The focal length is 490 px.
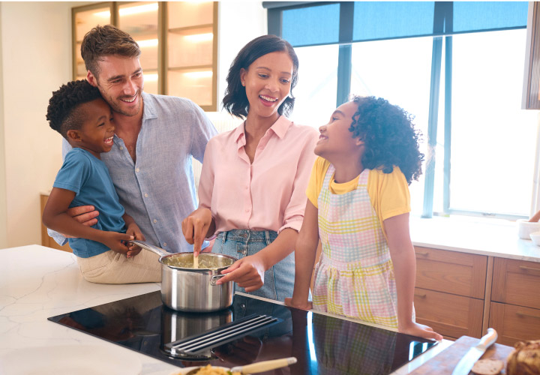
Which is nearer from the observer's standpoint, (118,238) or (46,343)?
(46,343)

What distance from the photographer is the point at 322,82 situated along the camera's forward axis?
3805 mm

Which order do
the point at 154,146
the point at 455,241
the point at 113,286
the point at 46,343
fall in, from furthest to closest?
the point at 455,241 > the point at 154,146 > the point at 113,286 > the point at 46,343

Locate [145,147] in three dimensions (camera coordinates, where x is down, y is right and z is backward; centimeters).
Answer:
(-14, -43, -167)

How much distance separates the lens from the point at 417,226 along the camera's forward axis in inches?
123

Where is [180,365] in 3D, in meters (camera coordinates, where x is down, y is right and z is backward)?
(0.31, -0.16, -0.85)

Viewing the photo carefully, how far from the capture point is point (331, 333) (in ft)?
3.30

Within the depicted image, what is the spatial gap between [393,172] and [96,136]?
0.91 meters

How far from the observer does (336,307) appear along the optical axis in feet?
4.38

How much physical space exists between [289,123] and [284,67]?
0.18m

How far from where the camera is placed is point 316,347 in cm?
93

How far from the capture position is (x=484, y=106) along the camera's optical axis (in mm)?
3154

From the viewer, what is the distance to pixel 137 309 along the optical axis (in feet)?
3.86

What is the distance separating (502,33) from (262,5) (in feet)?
5.89

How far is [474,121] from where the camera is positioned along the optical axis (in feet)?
10.5

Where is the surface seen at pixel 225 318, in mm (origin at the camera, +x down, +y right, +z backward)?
(300, -102, -1114)

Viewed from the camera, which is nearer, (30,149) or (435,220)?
(435,220)

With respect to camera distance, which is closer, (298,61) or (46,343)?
(46,343)

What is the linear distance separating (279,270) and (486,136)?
7.36 feet

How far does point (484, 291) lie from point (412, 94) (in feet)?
4.95

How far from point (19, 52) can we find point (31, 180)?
1142 millimetres

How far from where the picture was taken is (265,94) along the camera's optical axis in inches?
58.6

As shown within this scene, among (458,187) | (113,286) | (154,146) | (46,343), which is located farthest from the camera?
(458,187)
